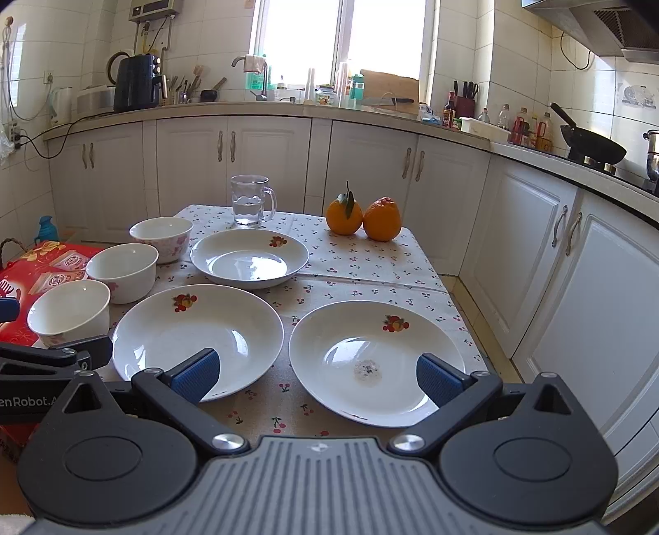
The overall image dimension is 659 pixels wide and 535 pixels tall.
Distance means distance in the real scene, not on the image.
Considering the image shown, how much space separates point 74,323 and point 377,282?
0.442m

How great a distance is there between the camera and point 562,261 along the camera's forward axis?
2.447ft

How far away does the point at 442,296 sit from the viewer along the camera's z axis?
1.538 ft

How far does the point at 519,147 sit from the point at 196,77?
172.6 cm

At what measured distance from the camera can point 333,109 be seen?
1.120 m

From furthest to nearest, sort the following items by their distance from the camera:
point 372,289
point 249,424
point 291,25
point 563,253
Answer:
point 291,25, point 563,253, point 372,289, point 249,424

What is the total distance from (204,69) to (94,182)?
921 mm

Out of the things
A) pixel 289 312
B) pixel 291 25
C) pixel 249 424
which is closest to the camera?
pixel 249 424

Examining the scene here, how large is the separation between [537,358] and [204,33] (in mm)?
2324

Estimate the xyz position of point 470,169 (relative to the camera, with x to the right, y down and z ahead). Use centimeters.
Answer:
(70.7, -53.0, 123.8)

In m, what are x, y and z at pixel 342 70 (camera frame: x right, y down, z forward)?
(0.134, -1.197, 1.427)

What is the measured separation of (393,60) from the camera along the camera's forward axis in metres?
1.469

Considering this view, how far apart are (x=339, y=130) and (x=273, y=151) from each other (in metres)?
0.303

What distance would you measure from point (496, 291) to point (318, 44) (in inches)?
66.44

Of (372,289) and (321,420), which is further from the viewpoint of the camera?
(372,289)

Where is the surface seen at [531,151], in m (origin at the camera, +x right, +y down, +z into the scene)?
(0.762, -0.472, 0.833)

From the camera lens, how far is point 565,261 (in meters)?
0.725

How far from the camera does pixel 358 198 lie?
1352 mm

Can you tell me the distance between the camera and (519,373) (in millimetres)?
907

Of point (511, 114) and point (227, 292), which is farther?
point (511, 114)

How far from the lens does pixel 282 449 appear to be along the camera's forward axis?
5.4 cm

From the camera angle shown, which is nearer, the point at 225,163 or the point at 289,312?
the point at 289,312

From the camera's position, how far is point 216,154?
4.127 feet
